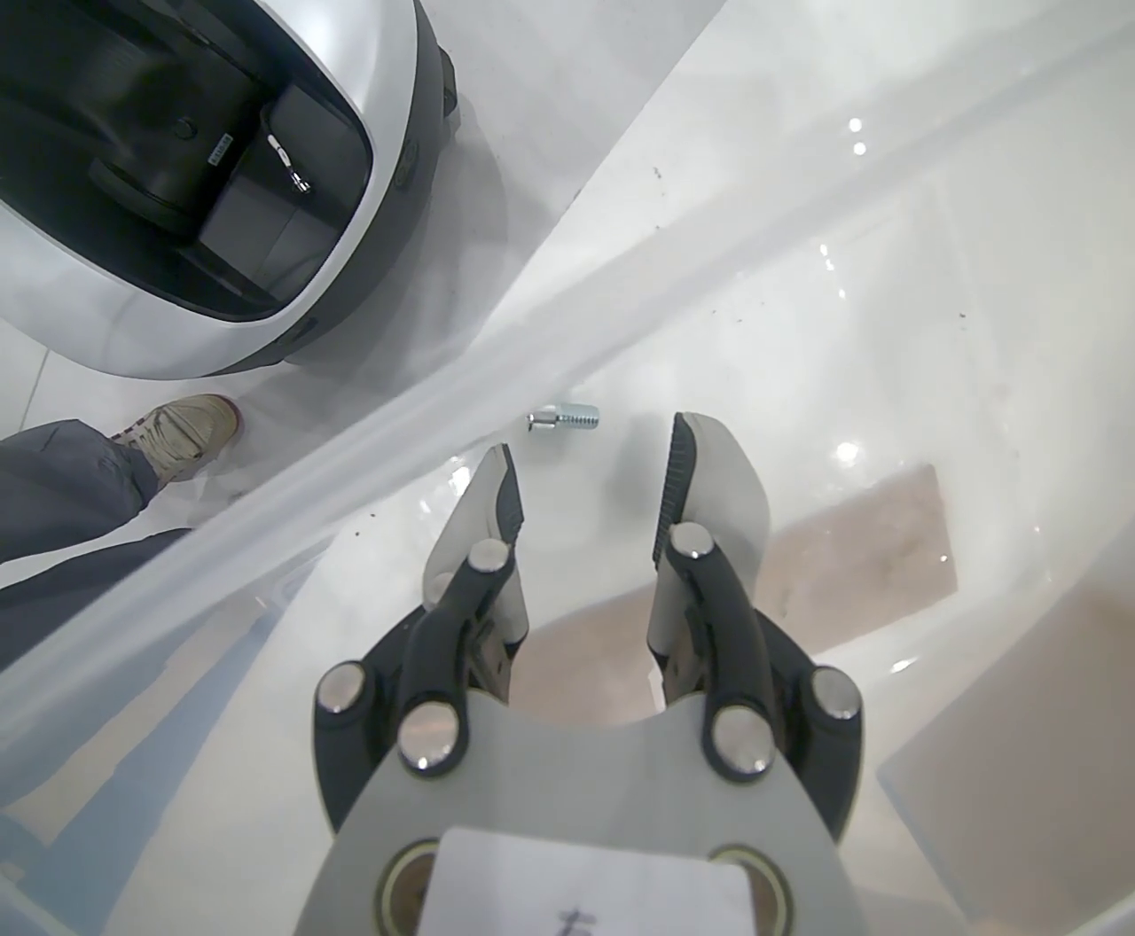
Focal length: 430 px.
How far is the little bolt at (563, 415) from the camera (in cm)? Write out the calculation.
Physical span ≈ 2.2 cm
Endpoints: (526, 417), (598, 415)
Span in pixels = √((598 − 526)² + (417 − 415)²) = 72 px
Depth = focal length × physical span ÷ span in pixels = 430 × 2.2 ÷ 72 = 13.1 cm
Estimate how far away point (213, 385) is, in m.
0.760
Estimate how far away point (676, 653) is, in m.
0.076
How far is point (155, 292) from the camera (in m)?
0.403
